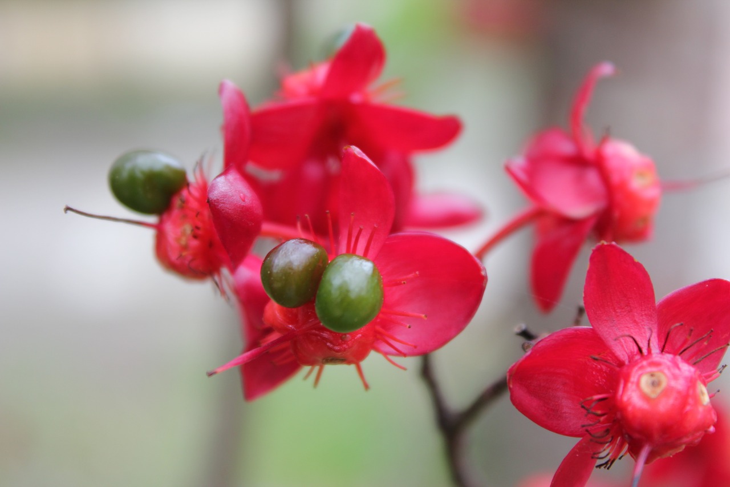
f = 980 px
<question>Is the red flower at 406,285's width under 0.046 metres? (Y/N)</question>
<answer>Y</answer>
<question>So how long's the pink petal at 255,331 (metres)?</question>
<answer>Roughly 0.016 metres.</answer>
